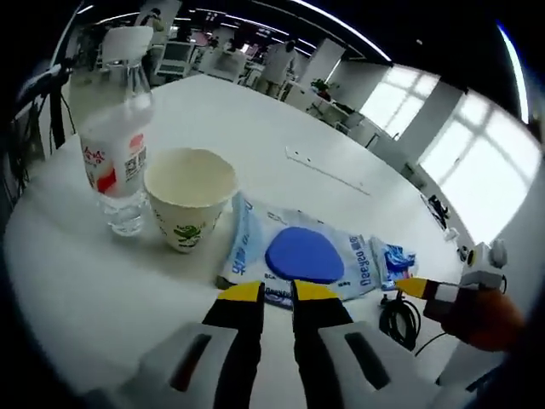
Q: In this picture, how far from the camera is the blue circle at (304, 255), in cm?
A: 21.0 cm
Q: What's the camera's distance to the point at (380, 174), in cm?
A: 72.6 cm
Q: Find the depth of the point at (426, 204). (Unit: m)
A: 1.020 m
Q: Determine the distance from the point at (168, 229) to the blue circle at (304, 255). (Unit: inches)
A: 6.0 in
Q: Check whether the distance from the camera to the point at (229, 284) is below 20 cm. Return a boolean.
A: true
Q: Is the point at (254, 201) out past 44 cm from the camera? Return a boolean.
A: false
